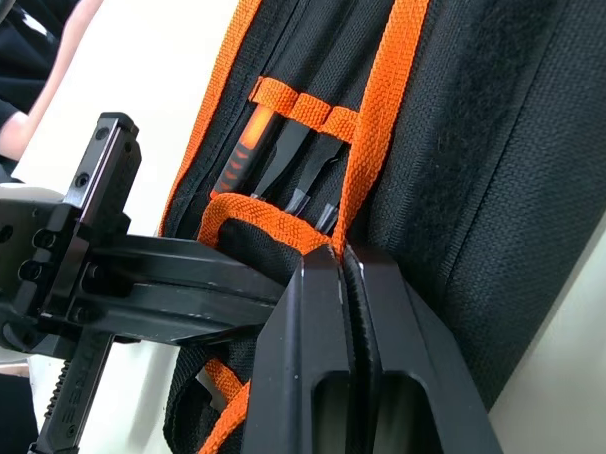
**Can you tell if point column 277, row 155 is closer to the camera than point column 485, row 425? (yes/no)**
no

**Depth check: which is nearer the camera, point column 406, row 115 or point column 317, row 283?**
point column 317, row 283

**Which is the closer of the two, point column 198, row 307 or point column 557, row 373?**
point column 557, row 373

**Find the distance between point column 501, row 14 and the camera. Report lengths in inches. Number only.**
3.4

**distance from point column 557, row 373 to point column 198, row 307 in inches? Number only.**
3.4

